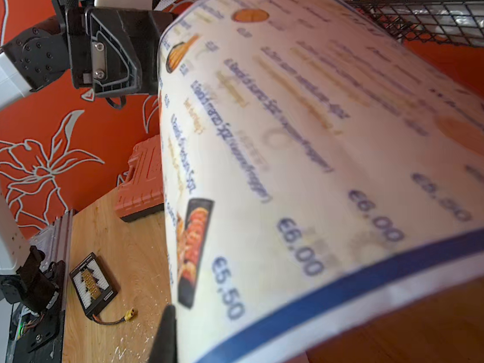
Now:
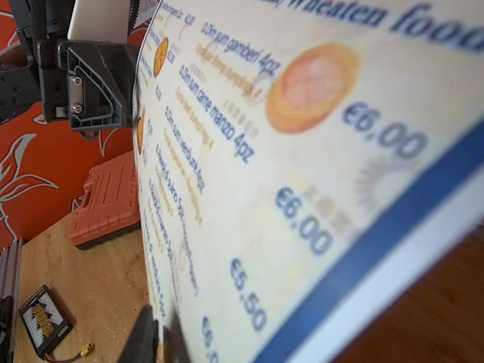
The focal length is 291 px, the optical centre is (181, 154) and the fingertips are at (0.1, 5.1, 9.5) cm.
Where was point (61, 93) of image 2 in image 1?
[87, 59]
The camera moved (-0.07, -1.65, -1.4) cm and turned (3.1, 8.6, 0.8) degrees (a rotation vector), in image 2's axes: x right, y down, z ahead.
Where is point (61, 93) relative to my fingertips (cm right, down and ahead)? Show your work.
Match in image 1: (87, 59)
Lens distortion: small, but non-square pixels can throw off triangulation
Depth by eye: about 26.4 cm
Right of the camera: about -10.9 cm
Down from the camera: about -5.1 cm
Offset = (right, down, depth) - fingertips = (-10.9, -5.1, 26.4) - (0.1, 5.1, 9.5) = (-11.0, -10.2, 16.9) cm
Is that point where the fingertips would close? no
